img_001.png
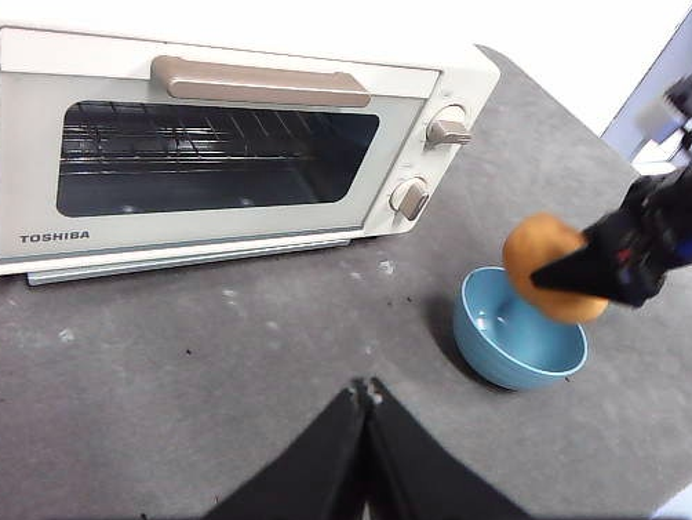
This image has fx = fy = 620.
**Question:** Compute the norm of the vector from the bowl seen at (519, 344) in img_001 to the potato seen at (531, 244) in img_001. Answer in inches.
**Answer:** 4.9 inches

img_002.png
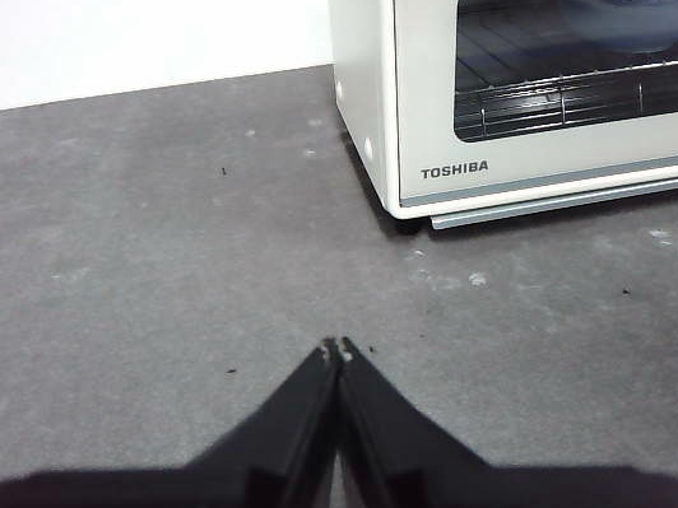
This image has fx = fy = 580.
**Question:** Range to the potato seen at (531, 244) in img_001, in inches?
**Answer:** 18.9 inches

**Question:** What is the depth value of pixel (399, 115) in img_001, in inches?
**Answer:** 18.9 inches

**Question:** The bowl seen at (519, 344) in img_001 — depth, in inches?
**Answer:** 22.3 inches

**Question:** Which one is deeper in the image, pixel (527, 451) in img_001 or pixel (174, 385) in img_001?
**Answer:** Pixel (527, 451) in img_001

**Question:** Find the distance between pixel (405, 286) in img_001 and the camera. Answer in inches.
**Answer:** 23.4 inches

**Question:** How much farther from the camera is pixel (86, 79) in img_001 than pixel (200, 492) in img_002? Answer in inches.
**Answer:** 11.3 inches

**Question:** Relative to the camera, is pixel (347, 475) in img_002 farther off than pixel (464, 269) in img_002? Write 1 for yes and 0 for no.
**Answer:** 0

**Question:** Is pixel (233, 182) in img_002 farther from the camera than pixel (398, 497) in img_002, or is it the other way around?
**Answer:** Pixel (233, 182) in img_002

